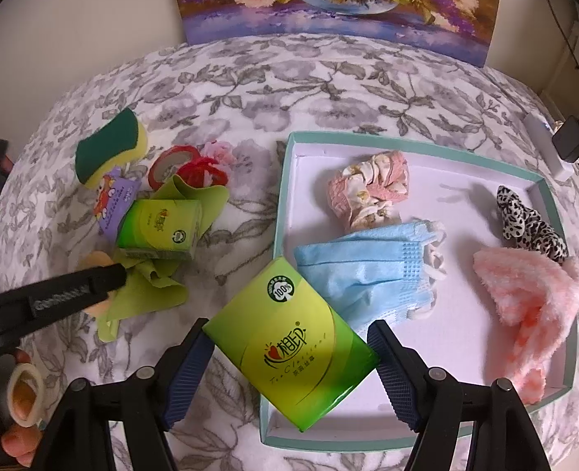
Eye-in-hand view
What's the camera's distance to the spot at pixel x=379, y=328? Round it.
0.10 m
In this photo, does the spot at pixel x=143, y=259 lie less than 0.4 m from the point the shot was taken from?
Yep
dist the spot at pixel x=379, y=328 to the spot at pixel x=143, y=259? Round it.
0.18 m
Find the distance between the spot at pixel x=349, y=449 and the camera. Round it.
0.11 m
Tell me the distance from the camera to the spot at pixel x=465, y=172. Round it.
0.21 m
